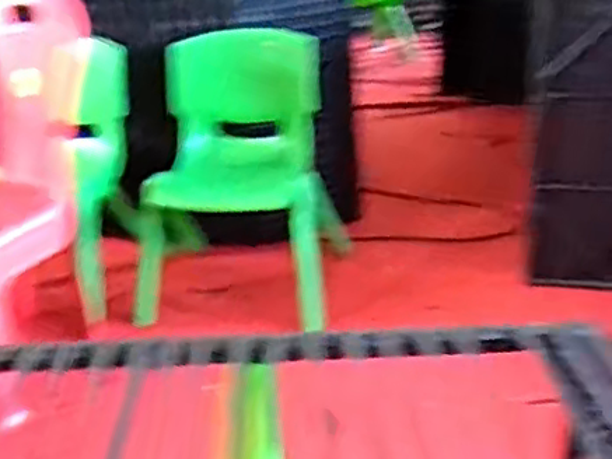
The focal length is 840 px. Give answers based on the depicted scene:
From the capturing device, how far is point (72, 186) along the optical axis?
4.920 feet

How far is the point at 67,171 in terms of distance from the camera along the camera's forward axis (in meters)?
1.49

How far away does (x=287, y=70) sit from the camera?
1675mm

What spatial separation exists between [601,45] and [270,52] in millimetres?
615

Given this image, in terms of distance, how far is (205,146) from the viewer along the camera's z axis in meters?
1.75

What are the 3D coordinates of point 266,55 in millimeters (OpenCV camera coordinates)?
(-79, -350, 1688)

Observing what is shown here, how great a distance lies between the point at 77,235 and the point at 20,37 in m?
0.38

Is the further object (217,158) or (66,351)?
(217,158)

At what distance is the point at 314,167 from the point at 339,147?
0.08 metres

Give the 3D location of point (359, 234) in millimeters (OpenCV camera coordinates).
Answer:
(122, 11, 1936)

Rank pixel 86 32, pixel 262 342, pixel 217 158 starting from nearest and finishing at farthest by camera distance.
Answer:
1. pixel 262 342
2. pixel 86 32
3. pixel 217 158

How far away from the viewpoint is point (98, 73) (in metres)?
1.70

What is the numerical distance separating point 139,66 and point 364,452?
1.20 meters

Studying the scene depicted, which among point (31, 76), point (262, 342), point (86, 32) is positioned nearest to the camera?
point (262, 342)

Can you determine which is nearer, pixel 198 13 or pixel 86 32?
pixel 86 32

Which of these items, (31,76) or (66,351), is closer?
(66,351)

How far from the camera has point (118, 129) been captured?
1.79m

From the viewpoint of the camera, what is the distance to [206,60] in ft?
5.73

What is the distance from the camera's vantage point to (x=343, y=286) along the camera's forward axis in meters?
1.72

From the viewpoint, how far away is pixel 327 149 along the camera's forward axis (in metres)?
1.75

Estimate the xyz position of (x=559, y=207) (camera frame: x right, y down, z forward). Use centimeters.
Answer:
(48.1, -4.1, 161.9)

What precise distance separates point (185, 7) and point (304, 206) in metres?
0.57

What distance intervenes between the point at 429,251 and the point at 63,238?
2.782 ft
